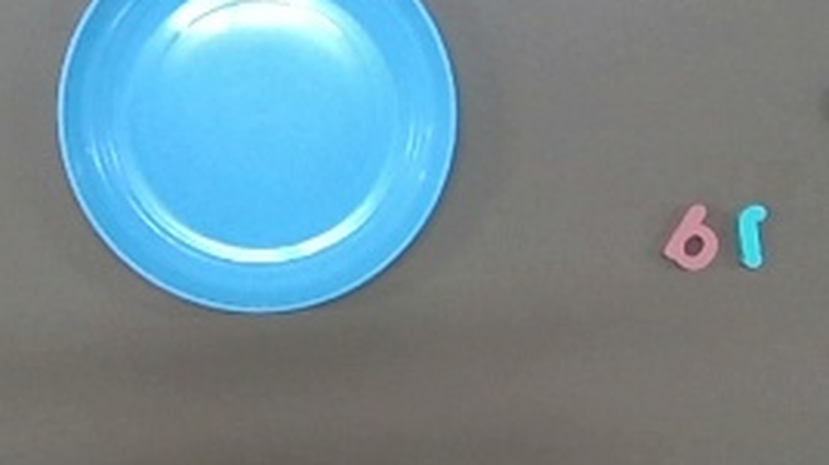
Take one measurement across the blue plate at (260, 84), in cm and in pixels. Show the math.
True span ≈ 19.6 cm
Edge pixels: (60, 113), (454, 113)
Apparent span = 454 − 60 = 394 px
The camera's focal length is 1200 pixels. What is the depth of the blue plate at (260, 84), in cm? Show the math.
Depth = focal length × true span ÷ apparent span = 1200 × 19.6 ÷ 394 = 59.7 cm
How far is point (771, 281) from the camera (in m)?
0.634
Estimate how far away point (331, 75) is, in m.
0.612
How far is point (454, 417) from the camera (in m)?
0.638
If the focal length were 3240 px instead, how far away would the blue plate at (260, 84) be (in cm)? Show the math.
Depth = focal length × true span ÷ apparent span = 3240 × 19.6 ÷ 394 = 161.2 cm
